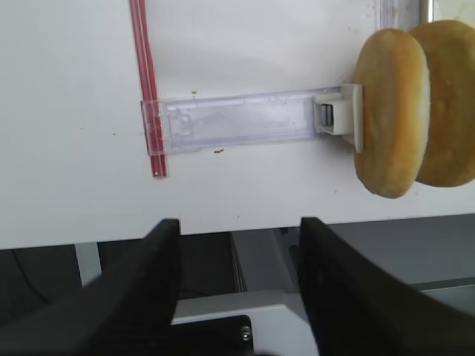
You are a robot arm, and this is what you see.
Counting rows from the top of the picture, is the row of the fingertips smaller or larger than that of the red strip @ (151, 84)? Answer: Larger.
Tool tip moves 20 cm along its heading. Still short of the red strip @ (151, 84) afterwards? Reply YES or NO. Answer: NO.
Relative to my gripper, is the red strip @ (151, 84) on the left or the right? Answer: left
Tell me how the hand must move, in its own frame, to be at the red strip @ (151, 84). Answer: Left 6.1 cm; up 2.7 cm; forward 15.5 cm.
